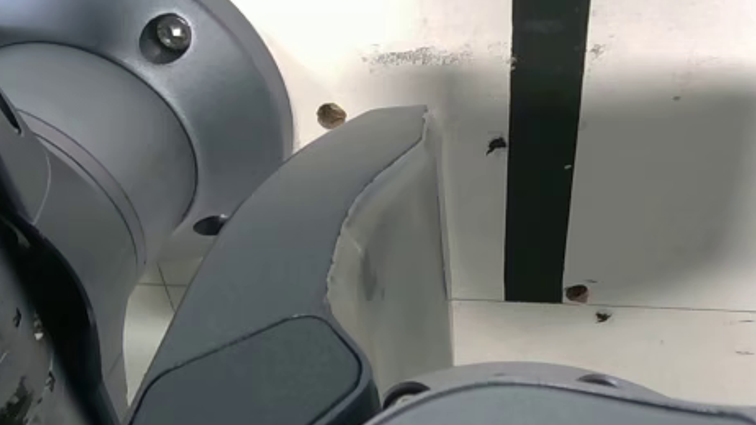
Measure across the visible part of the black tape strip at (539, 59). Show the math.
True span ≈ 2.0 cm
Opposite edges: (511, 59), (584, 61)
Span in pixels = √((584 − 511)² + (61 − 59)²) = 73 px
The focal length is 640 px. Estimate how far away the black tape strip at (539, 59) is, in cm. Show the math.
Depth = focal length × true span ÷ span in pixels = 640 × 2.0 ÷ 73 = 17.5 cm
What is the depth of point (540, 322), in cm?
23.2
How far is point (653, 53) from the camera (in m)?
0.17
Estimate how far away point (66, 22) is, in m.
0.16
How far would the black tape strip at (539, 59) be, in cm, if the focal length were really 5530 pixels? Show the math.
Depth = focal length × true span ÷ span in pixels = 5530 × 2.0 ÷ 73 = 151.5 cm
